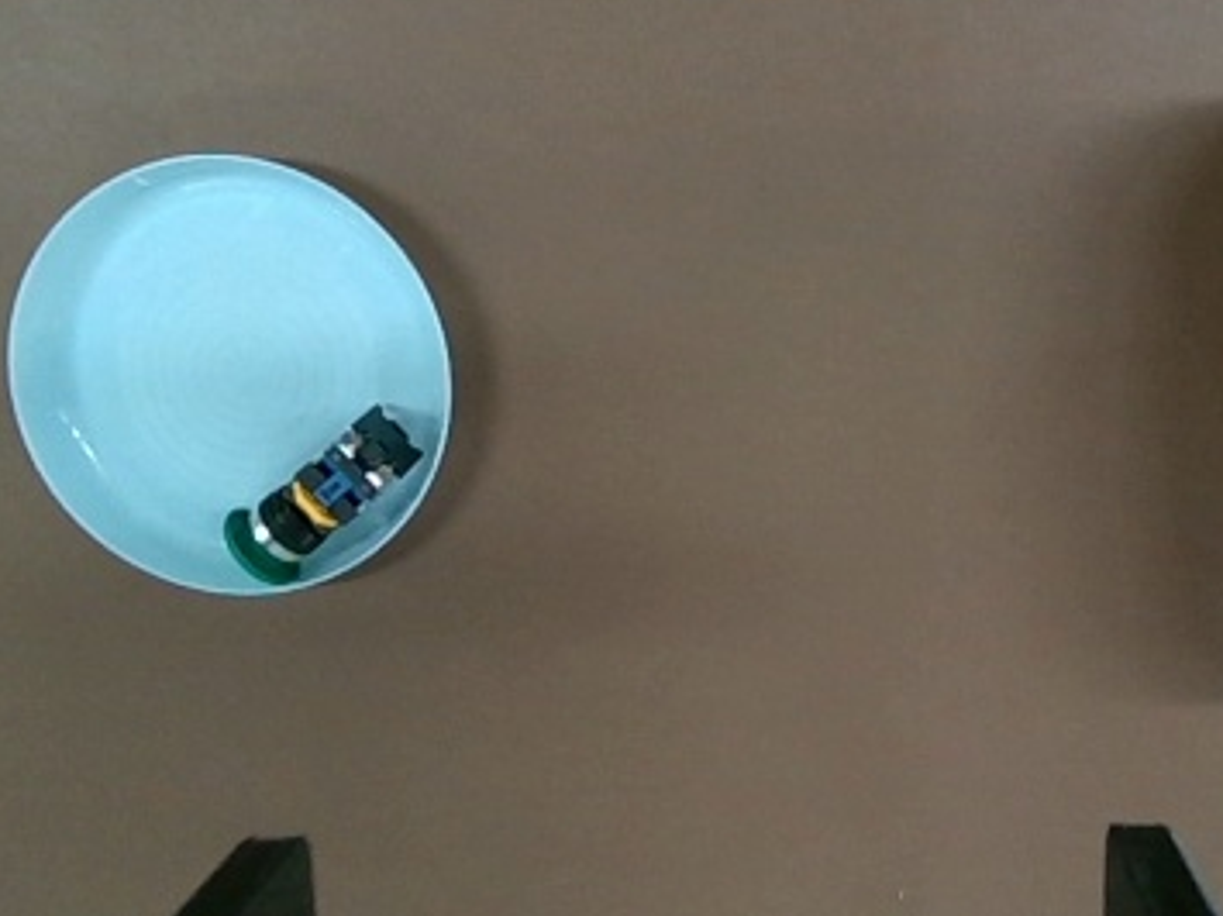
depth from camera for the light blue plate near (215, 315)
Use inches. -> Roughly 22.2 in
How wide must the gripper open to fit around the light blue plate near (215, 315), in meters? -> Roughly 0.188 m
